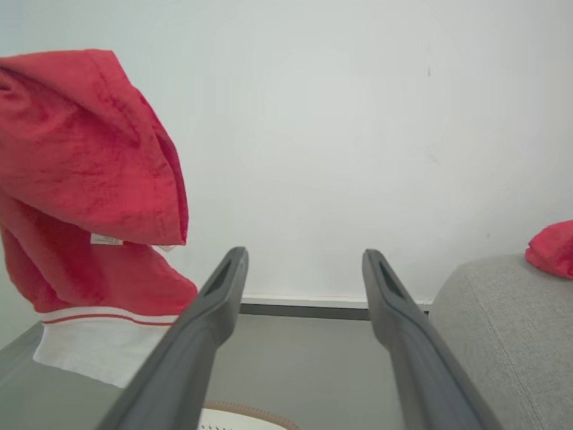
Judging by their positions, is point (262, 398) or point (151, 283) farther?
point (262, 398)

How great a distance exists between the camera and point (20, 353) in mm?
781

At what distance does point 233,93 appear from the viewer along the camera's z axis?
0.65 meters

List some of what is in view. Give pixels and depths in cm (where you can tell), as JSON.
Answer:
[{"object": "small white tag", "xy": [106, 239]}, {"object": "red garment", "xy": [77, 155], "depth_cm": 21.2}]

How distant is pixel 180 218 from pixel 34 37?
0.80m

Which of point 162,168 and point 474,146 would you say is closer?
point 162,168

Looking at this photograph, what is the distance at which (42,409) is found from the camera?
25.49 inches

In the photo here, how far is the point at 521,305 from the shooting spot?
11.73 inches

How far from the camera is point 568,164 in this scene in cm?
52.7

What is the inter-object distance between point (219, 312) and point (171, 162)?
18.7 centimetres

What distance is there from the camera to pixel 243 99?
647 millimetres

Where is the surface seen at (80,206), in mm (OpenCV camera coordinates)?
(-148, -6, 217)

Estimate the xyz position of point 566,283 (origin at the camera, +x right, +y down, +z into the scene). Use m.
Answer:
(0.325, 0.079, 0.300)

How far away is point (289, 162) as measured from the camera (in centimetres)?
67.0

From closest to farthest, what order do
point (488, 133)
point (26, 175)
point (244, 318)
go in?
point (26, 175), point (488, 133), point (244, 318)

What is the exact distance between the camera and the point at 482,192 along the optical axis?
1.924 ft

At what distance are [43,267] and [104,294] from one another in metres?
0.06

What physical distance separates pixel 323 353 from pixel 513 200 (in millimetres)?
556
